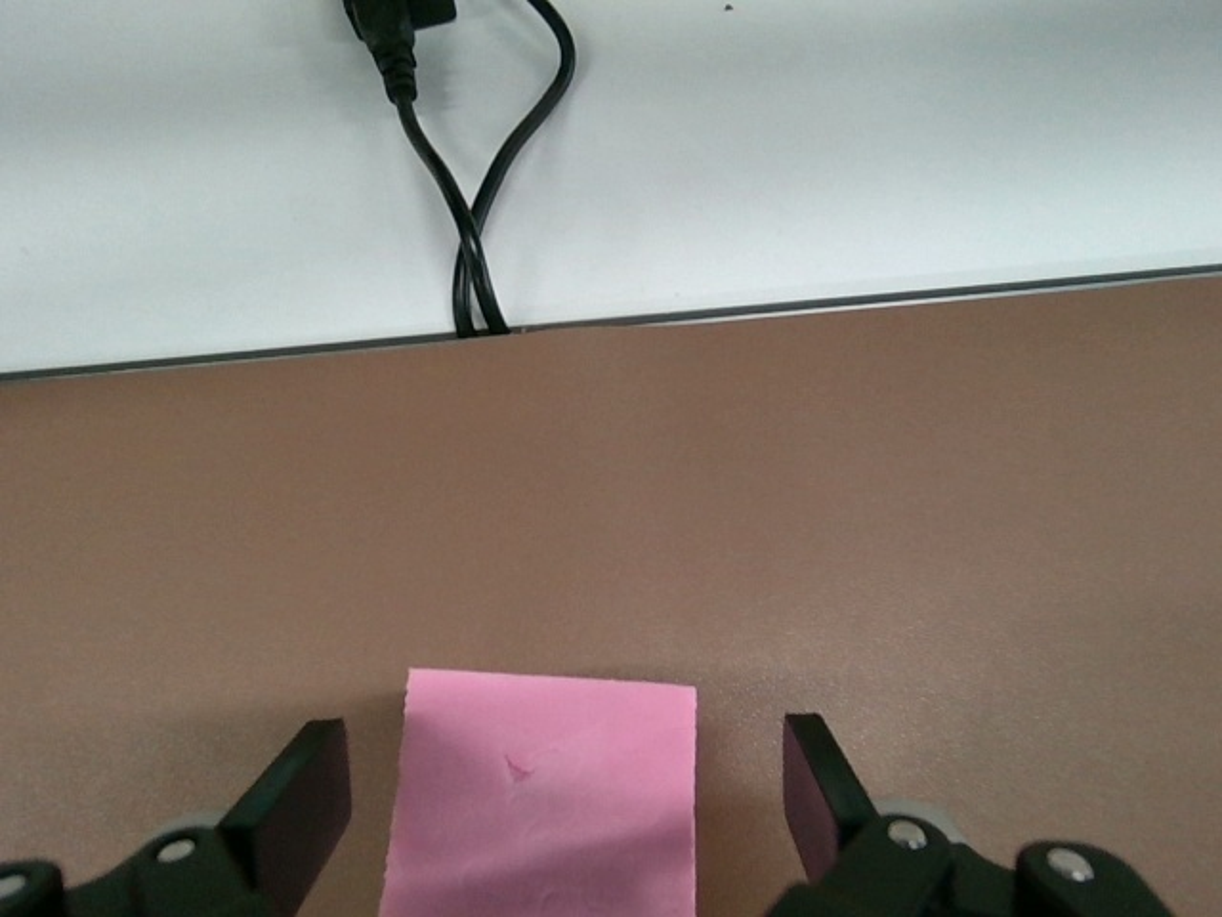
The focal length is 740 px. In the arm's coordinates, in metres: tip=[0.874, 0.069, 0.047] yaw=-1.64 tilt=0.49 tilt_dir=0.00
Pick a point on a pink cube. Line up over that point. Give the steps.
Pink cube: at (543, 801)
Going straight down, the gripper lands at: (566, 730)
Offset right in the picture: about -0.004 m
Offset up in the picture: about -0.014 m
Picture right, in the arm's axes = (cos(yaw), sin(yaw)) = (cos(-1.64), sin(-1.64)) = (-0.069, -0.998)
Picture up, in the arm's axes = (-sin(yaw), cos(yaw)) = (0.998, -0.069)
Move = offset right * picture right + offset up * picture up = -0.004 * (-0.069, -0.998) + (-0.014) * (0.998, -0.069) = (-0.014, 0.005) m
New position = tip + move = (0.874, 0.069) + (-0.014, 0.005) = (0.860, 0.074) m
Length of the move = sqrt((-0.014)^2 + 0.005^2) = 0.015 m
Lined up before the move (within 0.02 m)? 0.015 < 0.02, so yes
